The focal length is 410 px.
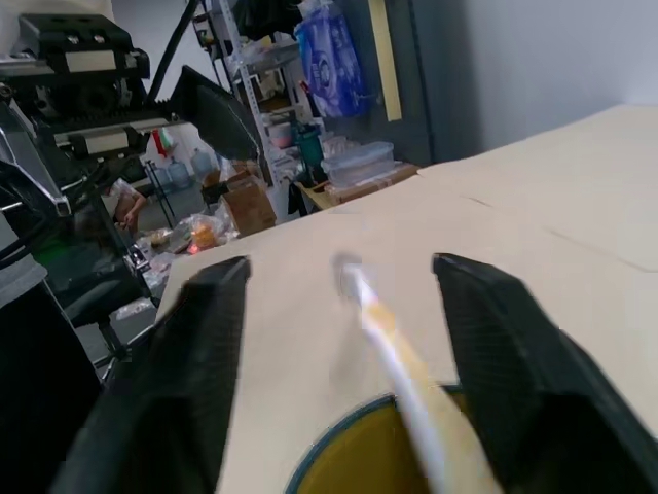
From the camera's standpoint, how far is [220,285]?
0.077 metres

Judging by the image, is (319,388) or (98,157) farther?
(319,388)

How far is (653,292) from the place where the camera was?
0.908ft

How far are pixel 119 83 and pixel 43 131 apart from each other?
44mm

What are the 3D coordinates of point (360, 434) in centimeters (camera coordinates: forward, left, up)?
(12.7, -1.2, -5.9)

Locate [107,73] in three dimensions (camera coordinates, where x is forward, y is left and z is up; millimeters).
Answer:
(199, 107, 86)

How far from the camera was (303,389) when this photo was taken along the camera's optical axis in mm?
283

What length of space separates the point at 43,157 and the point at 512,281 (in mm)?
156

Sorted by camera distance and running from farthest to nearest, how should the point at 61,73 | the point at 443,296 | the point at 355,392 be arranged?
the point at 355,392 > the point at 61,73 > the point at 443,296

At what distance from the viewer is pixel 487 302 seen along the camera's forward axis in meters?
0.071

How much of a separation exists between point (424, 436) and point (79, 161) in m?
0.204

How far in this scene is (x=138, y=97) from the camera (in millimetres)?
221

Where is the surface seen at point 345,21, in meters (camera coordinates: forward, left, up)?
(1.152, -0.067, 0.643)

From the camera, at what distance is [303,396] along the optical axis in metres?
0.276

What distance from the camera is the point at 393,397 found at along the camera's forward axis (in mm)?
134

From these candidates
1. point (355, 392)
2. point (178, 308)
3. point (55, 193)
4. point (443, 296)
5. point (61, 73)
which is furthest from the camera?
point (355, 392)

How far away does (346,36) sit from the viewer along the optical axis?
116.2 cm

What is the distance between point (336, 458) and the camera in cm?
12.3

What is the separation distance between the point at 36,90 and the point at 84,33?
35mm

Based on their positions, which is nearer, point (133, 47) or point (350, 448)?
point (350, 448)

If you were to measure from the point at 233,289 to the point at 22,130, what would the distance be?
0.118 m

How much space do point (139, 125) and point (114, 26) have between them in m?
0.048

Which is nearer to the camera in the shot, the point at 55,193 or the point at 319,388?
the point at 55,193
